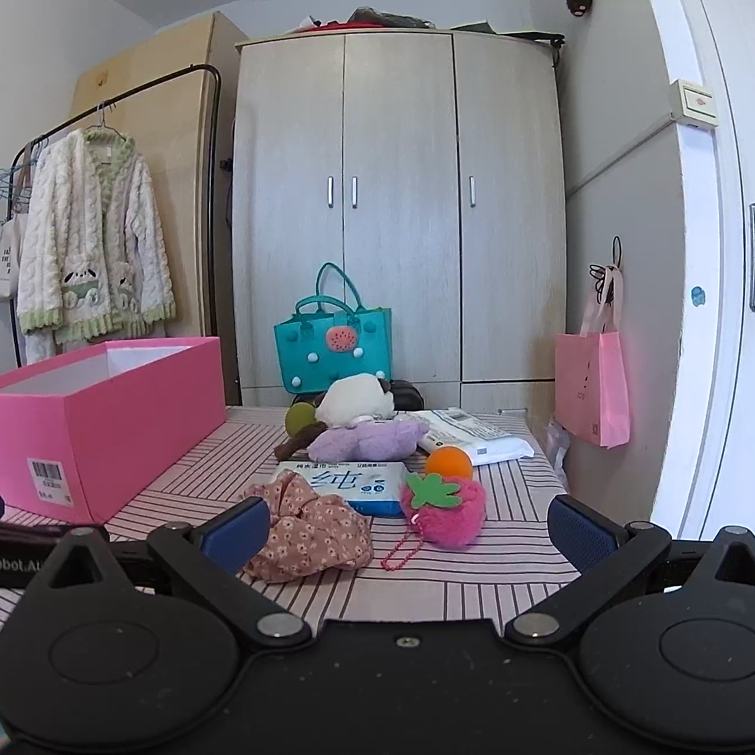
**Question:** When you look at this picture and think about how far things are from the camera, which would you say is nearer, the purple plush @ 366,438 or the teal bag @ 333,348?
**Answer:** The purple plush

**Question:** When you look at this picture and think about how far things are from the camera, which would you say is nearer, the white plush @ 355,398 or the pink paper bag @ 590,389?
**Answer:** The white plush

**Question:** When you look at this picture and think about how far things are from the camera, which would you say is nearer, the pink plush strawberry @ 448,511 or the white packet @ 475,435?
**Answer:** The pink plush strawberry

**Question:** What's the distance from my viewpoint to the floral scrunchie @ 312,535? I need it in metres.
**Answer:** 0.239m

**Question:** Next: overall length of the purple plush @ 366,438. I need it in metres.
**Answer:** 0.100m

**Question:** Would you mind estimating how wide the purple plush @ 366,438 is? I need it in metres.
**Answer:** 0.037m

